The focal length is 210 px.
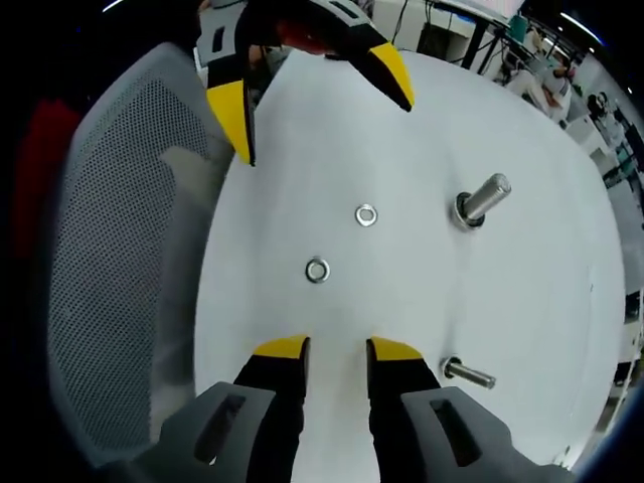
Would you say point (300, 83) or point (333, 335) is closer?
point (333, 335)

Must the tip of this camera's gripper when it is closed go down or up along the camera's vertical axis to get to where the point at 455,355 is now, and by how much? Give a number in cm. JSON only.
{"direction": "down", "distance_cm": 3.1}

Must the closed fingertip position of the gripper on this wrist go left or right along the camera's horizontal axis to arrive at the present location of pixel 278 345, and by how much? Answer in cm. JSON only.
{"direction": "left", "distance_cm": 2.8}

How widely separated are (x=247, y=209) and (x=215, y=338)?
117 mm

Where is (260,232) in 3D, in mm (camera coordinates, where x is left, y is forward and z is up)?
(59, 174, 11)

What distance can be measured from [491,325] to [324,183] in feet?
0.676

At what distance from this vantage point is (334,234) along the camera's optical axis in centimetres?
17.2

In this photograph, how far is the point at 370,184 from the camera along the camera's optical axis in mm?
185

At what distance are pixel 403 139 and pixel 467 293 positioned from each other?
16.8 cm

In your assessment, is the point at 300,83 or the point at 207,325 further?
the point at 300,83

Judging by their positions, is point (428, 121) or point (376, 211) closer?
point (376, 211)

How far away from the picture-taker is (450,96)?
23.4cm

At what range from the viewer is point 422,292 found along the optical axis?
0.517 ft

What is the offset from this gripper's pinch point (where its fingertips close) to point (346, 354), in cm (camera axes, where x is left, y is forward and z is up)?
(-0.9, 2.1, -2.0)

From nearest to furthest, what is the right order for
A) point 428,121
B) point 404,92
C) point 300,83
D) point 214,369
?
point 404,92
point 214,369
point 428,121
point 300,83

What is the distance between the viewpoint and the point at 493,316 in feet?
0.487

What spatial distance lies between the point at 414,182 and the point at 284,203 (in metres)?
0.122

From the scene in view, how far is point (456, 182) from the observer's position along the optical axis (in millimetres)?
186

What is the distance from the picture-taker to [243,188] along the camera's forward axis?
187 mm

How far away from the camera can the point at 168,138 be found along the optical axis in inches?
5.71

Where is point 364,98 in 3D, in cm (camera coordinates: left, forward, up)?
(-4.5, 22.3, 18.9)

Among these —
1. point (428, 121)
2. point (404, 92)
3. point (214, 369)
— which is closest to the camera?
point (404, 92)

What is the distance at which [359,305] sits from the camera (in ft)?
0.513

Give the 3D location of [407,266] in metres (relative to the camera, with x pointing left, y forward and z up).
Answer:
(-0.062, 0.164, -0.016)

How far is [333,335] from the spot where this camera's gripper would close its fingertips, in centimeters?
2.6

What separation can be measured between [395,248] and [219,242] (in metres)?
0.152

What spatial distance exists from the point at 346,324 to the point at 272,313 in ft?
0.189
